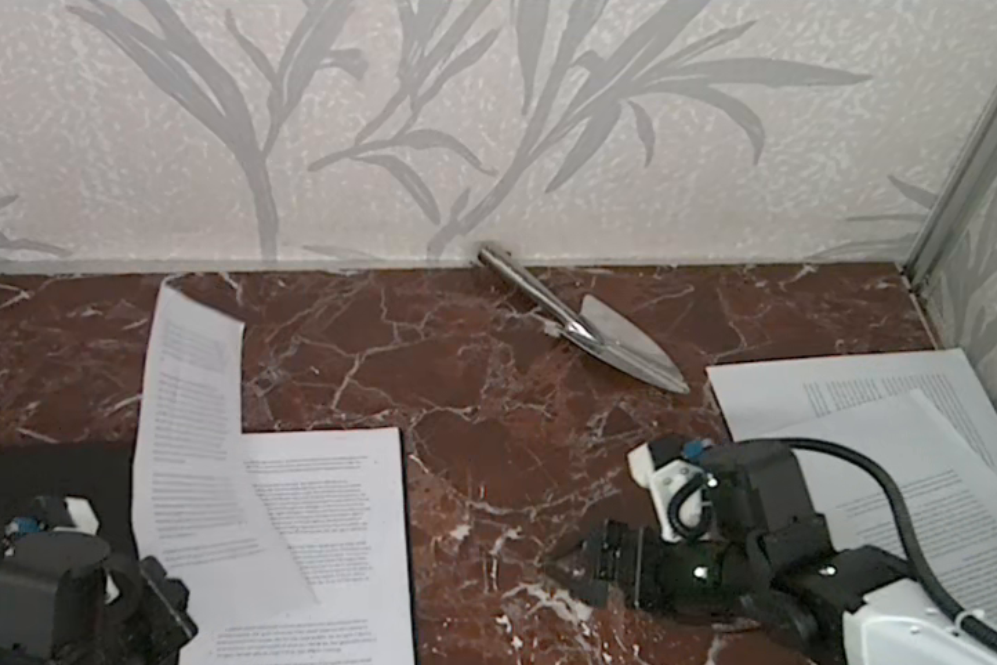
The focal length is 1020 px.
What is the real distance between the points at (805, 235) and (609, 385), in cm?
35.6
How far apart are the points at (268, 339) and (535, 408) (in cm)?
31.7
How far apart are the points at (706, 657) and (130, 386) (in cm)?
65.9
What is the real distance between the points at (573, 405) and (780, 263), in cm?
36.5
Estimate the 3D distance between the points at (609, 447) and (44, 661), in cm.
66.1
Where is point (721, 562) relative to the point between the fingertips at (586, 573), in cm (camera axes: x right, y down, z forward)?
7.9, -3.3, -11.7
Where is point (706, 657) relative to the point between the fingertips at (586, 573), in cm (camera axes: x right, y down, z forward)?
12.1, 8.9, 5.6
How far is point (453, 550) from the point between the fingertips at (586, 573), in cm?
16.4
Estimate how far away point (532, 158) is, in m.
1.166
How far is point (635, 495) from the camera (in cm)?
104.6
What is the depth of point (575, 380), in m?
1.140
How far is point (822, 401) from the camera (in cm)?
112.0
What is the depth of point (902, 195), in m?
1.208
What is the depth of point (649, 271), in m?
1.245
